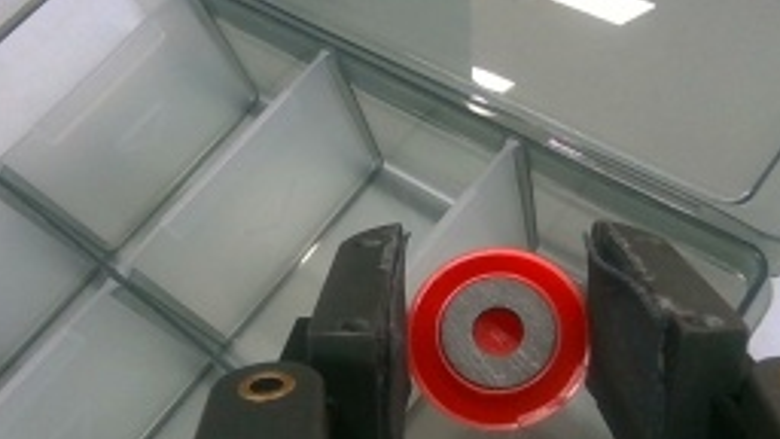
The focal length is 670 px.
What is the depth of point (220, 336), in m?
0.156
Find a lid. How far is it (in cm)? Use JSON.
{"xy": [699, 56], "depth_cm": 17.4}
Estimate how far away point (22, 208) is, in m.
0.153
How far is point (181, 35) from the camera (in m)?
0.164
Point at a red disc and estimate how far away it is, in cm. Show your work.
Position in the image: (498, 410)
Endpoints: (498, 251), (498, 428)
Size in pixels = 428 - 251 = 177 px
True size ≈ 2.5 cm
Distance = focal length · true size / size in pixels = 670 · 2.5 / 177 = 9.5 cm
